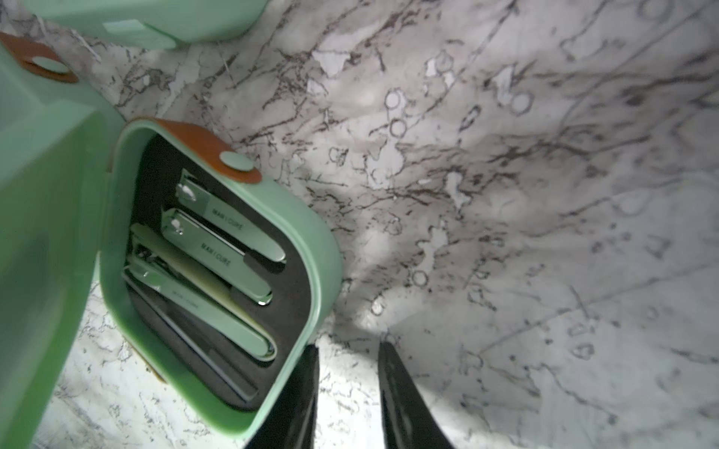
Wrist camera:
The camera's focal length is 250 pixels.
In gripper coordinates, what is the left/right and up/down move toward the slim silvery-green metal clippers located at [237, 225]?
Left: 4.2 centimetres, up: 4.5 centimetres.

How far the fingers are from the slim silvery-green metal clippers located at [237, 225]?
Around 6.4 centimetres.

